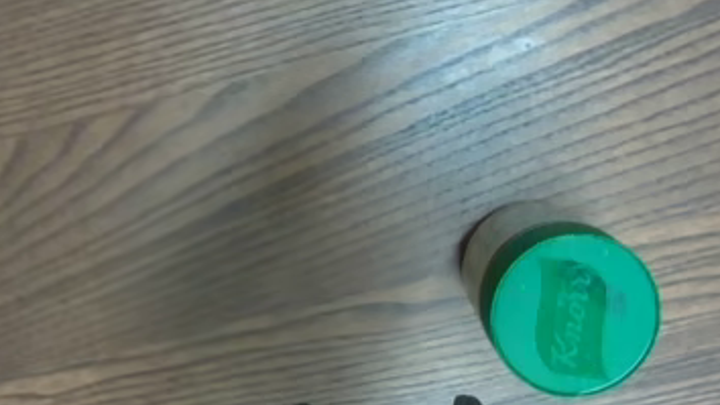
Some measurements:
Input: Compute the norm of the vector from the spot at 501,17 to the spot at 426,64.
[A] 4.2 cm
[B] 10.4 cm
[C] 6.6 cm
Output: [A]
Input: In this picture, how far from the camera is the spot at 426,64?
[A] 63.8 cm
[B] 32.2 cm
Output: [B]
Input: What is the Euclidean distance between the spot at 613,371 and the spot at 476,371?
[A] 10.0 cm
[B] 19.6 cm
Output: [A]
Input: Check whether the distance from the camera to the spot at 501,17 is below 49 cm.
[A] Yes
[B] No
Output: [A]
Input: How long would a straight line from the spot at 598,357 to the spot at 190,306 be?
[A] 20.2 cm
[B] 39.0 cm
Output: [A]
